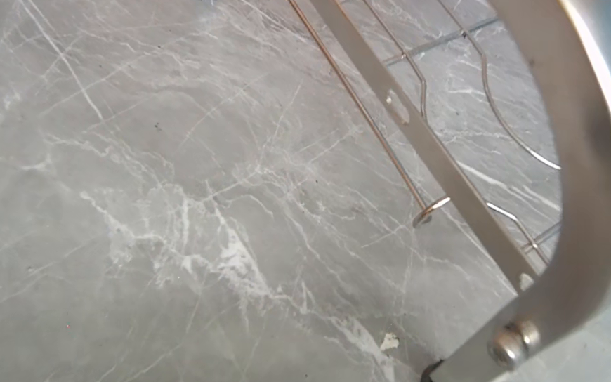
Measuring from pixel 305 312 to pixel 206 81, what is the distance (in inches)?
4.69

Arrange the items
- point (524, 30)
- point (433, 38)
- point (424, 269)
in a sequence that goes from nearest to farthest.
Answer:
point (524, 30), point (424, 269), point (433, 38)

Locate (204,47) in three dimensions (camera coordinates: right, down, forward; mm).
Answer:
(-51, -71, 250)

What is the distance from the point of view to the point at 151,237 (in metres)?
0.202

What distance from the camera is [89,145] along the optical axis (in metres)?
0.219

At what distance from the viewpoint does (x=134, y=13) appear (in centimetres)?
25.7

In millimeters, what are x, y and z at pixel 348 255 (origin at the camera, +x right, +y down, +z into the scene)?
(19, 25, 204)

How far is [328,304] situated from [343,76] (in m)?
0.114

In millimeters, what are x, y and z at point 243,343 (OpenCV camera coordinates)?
(-22, 53, 185)

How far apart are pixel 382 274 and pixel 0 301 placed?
143 mm

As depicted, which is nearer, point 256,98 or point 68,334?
point 68,334

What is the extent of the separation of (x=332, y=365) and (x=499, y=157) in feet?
0.420

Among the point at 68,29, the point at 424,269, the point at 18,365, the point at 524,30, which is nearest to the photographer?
the point at 524,30

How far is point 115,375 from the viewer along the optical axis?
0.178 metres

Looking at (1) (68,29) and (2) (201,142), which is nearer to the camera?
(2) (201,142)

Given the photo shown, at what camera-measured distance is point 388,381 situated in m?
0.182

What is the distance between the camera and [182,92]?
0.236 m

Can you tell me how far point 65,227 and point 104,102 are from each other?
0.196 ft

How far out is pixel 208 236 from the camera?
0.204 m

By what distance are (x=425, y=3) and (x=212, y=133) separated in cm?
15.5

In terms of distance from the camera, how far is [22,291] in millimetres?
189

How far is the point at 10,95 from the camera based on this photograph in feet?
0.748

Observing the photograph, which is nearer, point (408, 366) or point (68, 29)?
point (408, 366)
